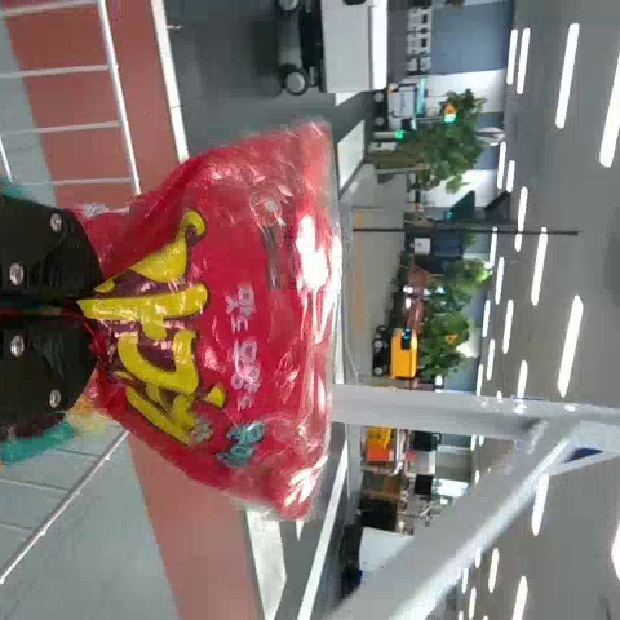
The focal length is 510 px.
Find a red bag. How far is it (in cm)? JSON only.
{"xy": [213, 315], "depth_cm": 18.1}
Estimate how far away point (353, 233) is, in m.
6.021
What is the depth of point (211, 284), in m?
0.180
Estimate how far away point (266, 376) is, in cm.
19.2
